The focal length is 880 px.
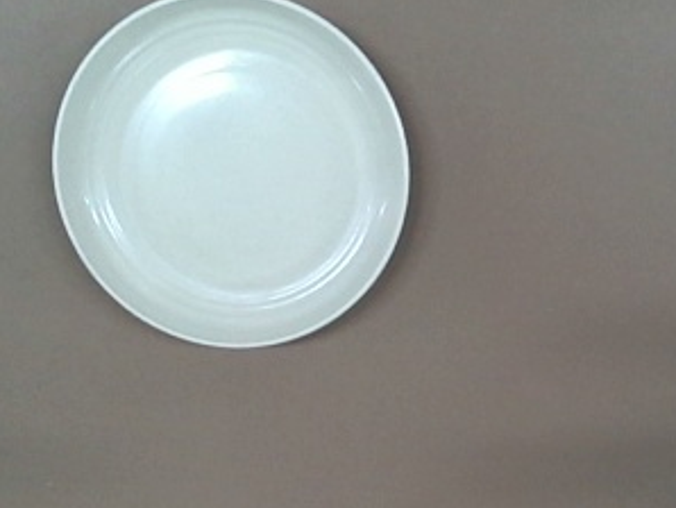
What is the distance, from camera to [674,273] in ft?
1.716

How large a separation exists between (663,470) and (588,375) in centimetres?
8.3

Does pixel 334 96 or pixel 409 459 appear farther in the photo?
pixel 409 459

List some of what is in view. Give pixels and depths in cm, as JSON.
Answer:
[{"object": "beige plate", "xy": [232, 168], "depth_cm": 52.4}]

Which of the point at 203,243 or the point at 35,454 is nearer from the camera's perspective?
the point at 203,243

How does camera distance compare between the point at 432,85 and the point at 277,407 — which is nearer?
the point at 432,85

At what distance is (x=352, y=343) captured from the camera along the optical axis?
54.2 cm

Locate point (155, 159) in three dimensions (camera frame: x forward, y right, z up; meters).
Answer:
(0.525, -0.105, 0.053)

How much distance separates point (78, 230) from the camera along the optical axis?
20.34 inches

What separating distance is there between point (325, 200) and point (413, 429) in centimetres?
15.4

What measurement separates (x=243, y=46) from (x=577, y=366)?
0.274m

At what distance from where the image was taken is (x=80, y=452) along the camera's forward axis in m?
0.565

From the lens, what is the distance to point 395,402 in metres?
0.546

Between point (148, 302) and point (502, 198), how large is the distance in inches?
8.61

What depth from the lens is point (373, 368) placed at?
0.543 meters

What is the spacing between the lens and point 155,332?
54.8 cm

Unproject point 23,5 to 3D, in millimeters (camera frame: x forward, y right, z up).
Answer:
(522, -175, 138)

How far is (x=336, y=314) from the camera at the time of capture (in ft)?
1.694
